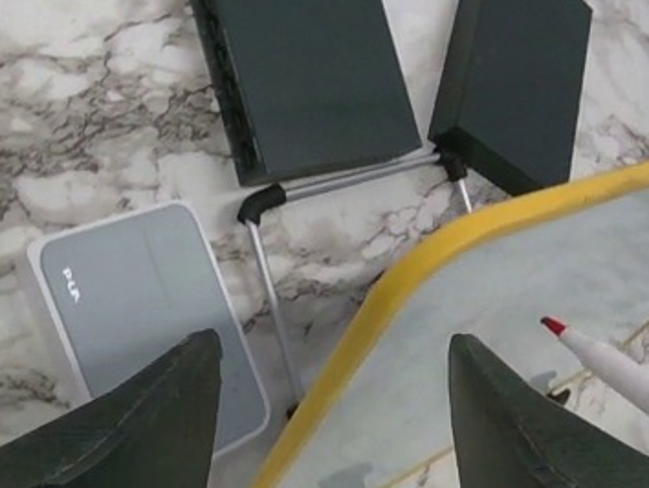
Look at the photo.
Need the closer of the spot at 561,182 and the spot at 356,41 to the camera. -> The spot at 356,41.
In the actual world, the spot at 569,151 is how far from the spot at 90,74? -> Approximately 295 mm.
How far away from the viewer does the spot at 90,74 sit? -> Approximately 308 mm.
